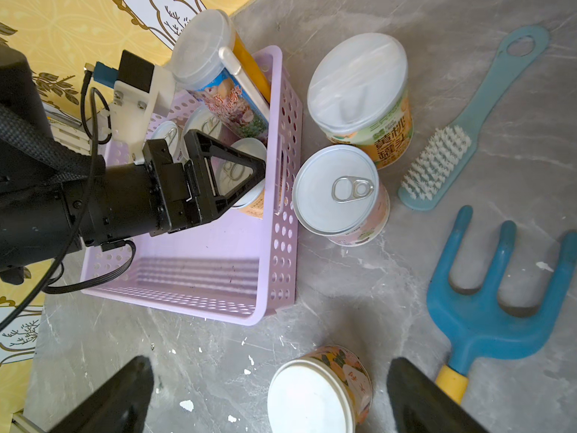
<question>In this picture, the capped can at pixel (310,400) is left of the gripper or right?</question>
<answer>Hmm, right.</answer>
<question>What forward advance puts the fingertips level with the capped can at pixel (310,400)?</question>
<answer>Still 48 millimetres.</answer>
